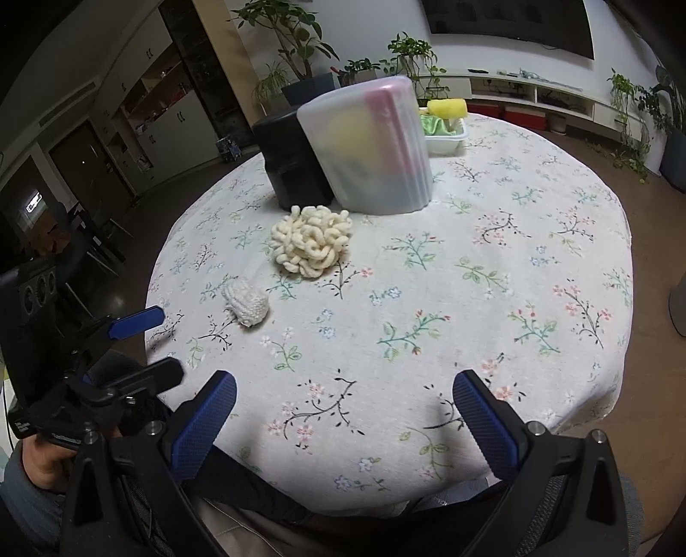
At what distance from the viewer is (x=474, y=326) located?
151 mm

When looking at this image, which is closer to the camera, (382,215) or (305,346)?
(305,346)

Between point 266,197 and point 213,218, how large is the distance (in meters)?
0.096

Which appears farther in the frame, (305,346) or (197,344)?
(197,344)

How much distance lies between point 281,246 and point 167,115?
3460 mm

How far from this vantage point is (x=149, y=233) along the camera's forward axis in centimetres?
194.7

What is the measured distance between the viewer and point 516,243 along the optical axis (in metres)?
0.181

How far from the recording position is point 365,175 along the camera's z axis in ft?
0.715

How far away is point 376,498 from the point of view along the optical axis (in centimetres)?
10.9

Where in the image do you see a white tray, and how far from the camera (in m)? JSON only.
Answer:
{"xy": [446, 139], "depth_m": 0.271}

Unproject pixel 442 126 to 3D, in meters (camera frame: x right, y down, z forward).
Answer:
(0.140, -0.244, 0.297)

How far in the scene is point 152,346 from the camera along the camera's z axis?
0.732ft

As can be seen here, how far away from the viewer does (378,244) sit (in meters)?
0.222

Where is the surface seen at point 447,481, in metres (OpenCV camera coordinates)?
(0.054, 0.095, 0.104)

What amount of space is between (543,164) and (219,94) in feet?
9.171

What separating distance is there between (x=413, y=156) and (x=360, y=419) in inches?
8.12

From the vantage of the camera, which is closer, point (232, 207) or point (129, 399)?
point (129, 399)

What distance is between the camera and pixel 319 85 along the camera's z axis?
1.476m
